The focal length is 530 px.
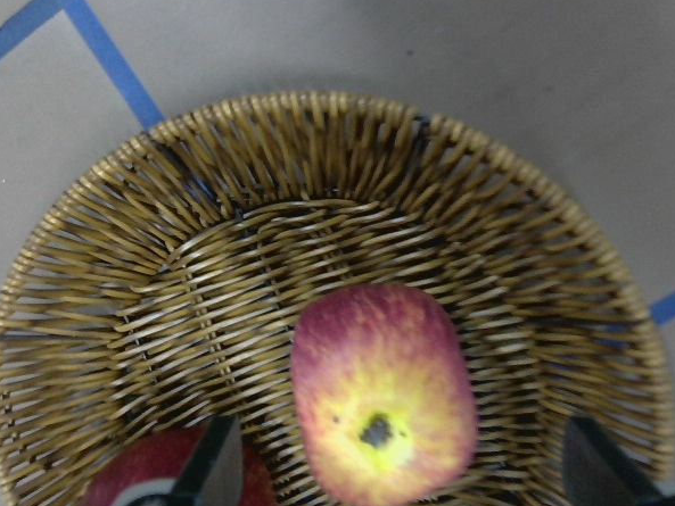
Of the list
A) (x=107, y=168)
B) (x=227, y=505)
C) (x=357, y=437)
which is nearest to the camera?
(x=227, y=505)

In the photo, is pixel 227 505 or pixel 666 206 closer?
pixel 227 505

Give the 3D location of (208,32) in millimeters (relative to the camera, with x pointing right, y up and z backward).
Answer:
(-52, 89, -217)

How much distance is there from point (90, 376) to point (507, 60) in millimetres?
222

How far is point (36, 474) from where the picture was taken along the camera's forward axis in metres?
0.229

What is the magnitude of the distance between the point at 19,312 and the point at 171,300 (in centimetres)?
5.8

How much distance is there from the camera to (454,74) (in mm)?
212

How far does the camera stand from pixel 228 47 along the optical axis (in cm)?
21.7

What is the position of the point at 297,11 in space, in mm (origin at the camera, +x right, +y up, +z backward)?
(-16, 96, -212)

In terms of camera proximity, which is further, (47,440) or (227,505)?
(47,440)

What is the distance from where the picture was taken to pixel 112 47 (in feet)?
0.729

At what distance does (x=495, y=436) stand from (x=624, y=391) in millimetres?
59

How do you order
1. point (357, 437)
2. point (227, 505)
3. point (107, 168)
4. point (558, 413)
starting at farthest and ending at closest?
1. point (558, 413)
2. point (107, 168)
3. point (357, 437)
4. point (227, 505)

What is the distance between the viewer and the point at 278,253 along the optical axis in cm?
22.9

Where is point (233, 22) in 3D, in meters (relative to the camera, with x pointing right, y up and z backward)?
(-0.042, 0.093, -0.216)

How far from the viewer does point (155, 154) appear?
0.653ft

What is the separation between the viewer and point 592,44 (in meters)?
0.205

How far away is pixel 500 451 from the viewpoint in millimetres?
237

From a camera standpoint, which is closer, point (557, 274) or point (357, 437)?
point (357, 437)

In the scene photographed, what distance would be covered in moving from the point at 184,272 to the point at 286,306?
46mm

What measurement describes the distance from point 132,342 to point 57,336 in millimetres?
30

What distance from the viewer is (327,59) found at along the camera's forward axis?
0.706 feet

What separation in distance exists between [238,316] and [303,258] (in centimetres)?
4.0
